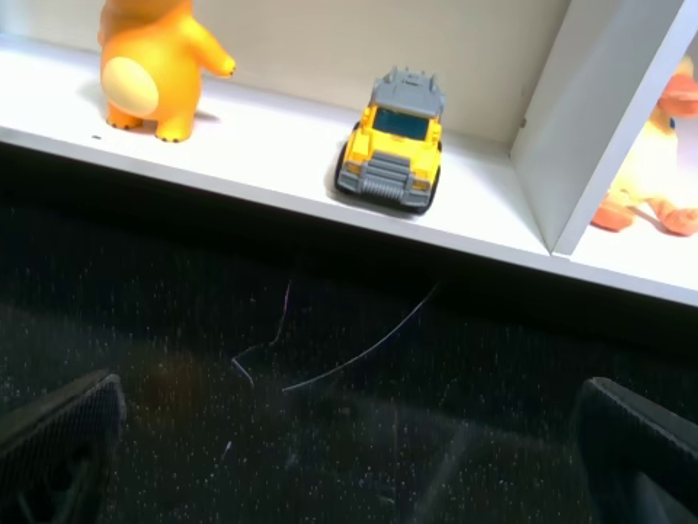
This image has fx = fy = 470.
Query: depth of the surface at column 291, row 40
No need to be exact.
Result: About 0.43 m.
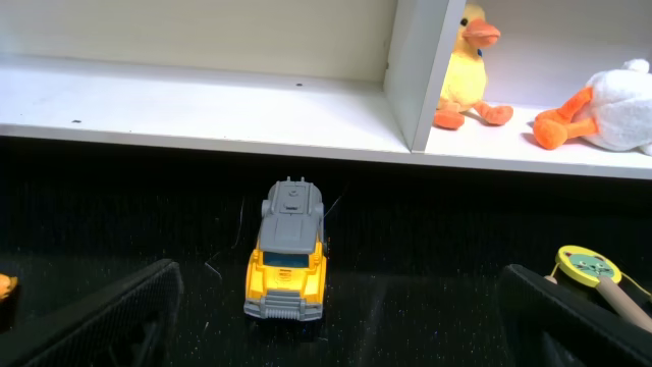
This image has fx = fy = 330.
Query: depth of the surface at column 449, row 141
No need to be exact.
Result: About 0.32 m.
